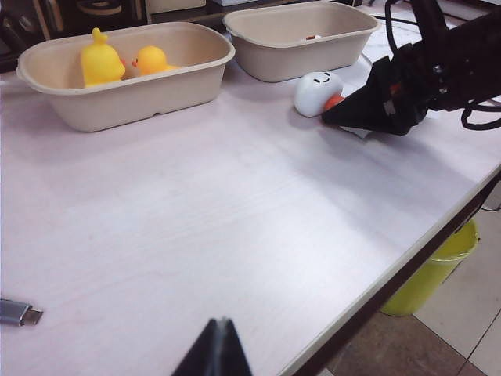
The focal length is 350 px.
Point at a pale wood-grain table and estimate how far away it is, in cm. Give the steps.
Position in the image: (196, 228)
Edges: (5, 219), (449, 219)
Size in the image = 449 - 5 = 444 px
Real size: about 31.9 cm
Distance = focal length * real size / size in the image = 350 * 31.9 / 444 = 25.1 cm
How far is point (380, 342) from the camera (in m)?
0.915
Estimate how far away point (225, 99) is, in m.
0.372
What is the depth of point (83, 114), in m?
0.292
